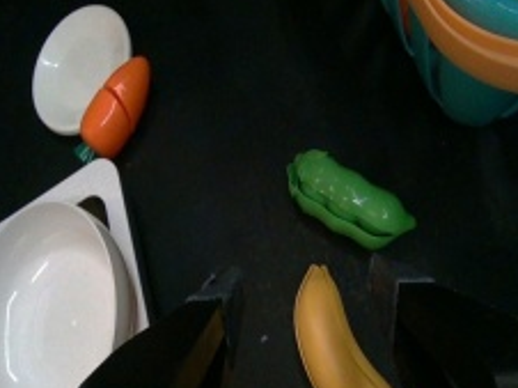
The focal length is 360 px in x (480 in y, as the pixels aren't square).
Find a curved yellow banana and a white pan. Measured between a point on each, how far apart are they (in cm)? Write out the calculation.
Curved yellow banana: at (344, 361), depth ≈ 22.3 cm
White pan: at (60, 345), depth ≈ 24.0 cm
Difference across the image ≈ 18.8 cm
Depth difference = 24.0 - 22.3 = 1.7 cm
Straight-line distance = √(difference across the image² + depth difference²) = √(18.8² + 1.7²) = 18.9 cm
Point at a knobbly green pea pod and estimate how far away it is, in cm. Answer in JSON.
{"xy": [349, 196], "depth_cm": 24.6}
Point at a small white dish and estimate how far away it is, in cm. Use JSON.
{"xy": [79, 53], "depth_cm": 36.8}
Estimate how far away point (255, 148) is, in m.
0.301
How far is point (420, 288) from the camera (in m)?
0.112
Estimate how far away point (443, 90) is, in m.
0.247
